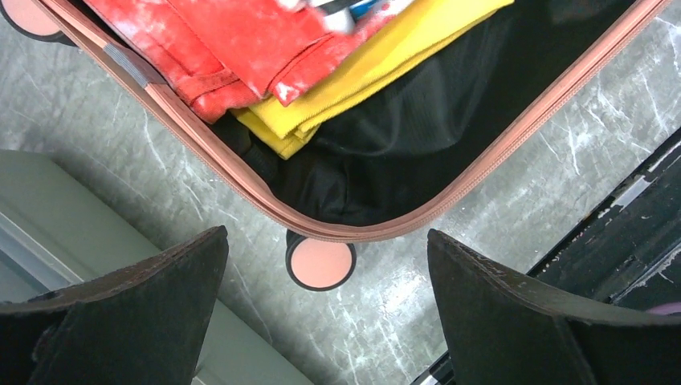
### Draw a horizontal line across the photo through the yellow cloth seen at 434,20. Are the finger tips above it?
no

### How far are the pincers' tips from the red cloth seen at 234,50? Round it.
0.13 meters

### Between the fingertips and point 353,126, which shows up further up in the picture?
point 353,126

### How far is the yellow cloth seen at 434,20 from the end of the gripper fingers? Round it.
0.17 meters

